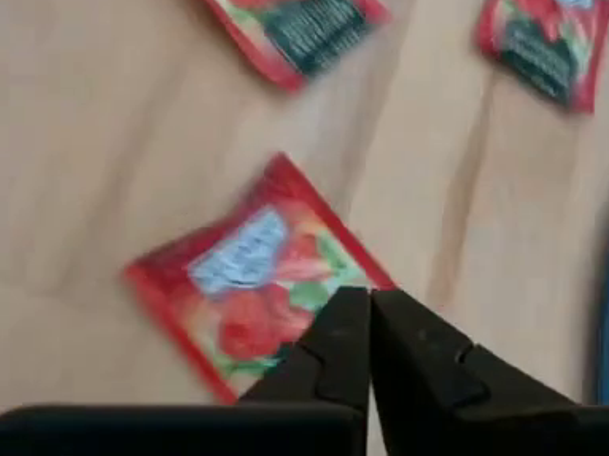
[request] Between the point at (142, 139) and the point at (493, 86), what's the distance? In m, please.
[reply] 0.140 m.
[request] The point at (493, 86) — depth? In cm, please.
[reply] 20.7 cm.
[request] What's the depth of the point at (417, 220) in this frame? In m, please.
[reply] 0.183 m.
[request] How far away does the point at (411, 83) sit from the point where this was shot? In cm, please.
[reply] 19.3 cm.
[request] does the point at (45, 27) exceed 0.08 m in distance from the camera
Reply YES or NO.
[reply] YES.
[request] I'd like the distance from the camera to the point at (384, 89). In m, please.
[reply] 0.189 m.
